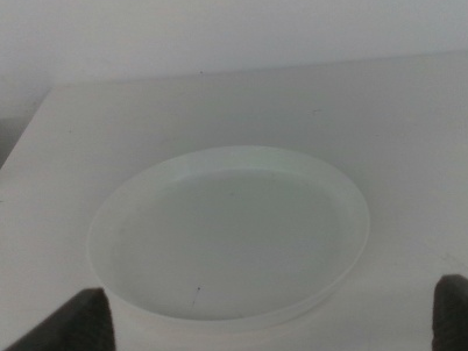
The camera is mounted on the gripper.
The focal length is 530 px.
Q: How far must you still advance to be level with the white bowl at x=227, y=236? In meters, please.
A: 0.226 m
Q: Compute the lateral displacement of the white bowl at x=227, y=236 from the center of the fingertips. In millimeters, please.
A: left: 27 mm
